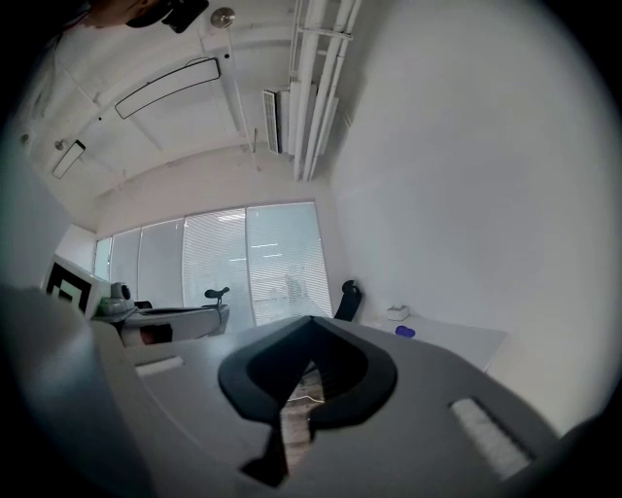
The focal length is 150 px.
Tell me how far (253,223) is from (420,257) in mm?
1942

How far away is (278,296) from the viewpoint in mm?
1817

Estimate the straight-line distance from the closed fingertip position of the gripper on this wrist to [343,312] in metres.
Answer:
1.657

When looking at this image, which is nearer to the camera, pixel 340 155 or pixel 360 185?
pixel 360 185

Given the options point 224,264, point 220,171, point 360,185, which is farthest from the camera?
point 220,171

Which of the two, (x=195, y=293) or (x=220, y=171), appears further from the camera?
(x=220, y=171)

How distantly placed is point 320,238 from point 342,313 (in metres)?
1.026

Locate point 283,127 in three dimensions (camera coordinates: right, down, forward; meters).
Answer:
(-0.353, -1.377, 1.401)

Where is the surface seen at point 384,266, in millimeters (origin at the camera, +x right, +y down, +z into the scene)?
(581, 155, 1137)

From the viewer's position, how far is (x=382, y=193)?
102.9 centimetres

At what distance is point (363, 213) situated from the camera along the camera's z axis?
4.444 ft

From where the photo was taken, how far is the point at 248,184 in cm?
204.5

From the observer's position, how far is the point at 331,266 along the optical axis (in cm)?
196.1

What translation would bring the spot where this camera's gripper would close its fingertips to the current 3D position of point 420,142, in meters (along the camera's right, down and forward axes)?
(0.587, -0.624, 0.487)

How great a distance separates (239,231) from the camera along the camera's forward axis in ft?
6.242

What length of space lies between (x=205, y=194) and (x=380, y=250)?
252.0 cm

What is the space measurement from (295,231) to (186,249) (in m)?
1.659

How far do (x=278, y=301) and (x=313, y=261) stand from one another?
2.300ft

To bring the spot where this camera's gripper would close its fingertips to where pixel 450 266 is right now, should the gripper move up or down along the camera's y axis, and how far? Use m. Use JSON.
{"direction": "down", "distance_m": 0.040}

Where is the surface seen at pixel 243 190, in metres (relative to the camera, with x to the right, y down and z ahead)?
(-1.065, -0.864, 2.013)

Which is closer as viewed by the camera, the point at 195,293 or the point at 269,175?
the point at 195,293

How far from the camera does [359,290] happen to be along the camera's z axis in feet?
5.308

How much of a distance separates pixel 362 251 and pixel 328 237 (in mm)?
652

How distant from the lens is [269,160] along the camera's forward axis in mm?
2181

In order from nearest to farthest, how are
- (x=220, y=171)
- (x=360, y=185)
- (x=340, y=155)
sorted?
1. (x=360, y=185)
2. (x=340, y=155)
3. (x=220, y=171)

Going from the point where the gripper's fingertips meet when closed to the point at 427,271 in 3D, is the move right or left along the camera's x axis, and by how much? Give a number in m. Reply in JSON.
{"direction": "right", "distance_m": 0.664}

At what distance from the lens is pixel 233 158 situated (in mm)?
2101
